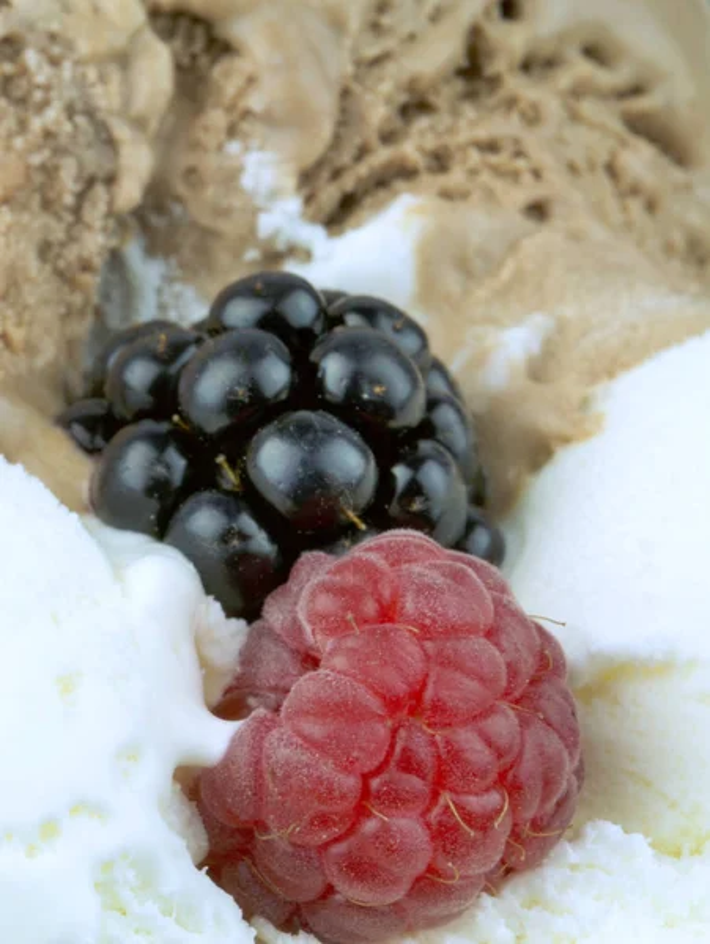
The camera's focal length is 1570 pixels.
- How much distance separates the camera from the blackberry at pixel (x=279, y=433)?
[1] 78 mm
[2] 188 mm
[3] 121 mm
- [1] 78 mm
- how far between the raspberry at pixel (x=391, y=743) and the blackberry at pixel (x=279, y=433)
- 17 mm
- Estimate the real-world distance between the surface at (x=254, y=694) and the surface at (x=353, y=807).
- 9 mm
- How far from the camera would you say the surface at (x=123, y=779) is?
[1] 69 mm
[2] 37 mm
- [1] 69 mm
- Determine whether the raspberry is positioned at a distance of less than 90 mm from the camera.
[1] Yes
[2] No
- [1] Yes
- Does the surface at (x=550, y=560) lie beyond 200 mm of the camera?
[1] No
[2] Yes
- [1] No
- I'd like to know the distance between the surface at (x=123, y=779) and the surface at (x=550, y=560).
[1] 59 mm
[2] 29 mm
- [2] 29 mm
